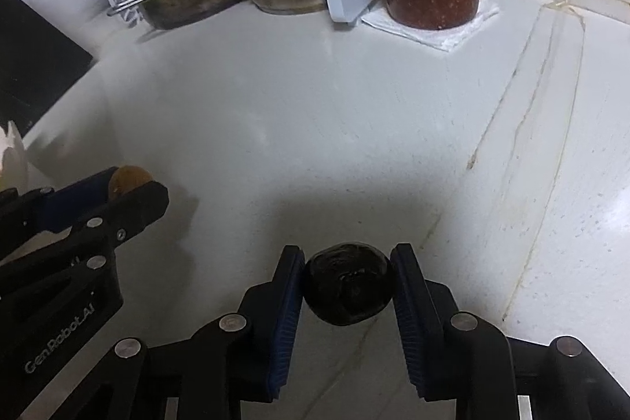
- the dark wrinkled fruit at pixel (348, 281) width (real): 29 millimeters
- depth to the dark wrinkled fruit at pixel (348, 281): 104 millimeters
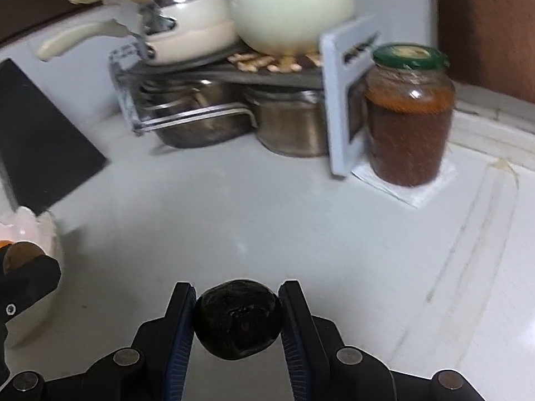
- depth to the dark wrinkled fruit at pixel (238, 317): 104 millimeters
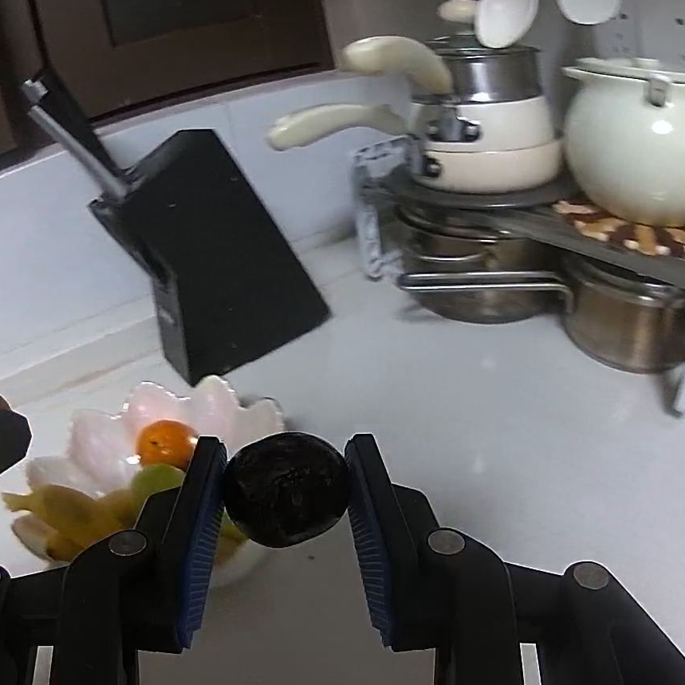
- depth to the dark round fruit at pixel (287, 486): 104 millimeters
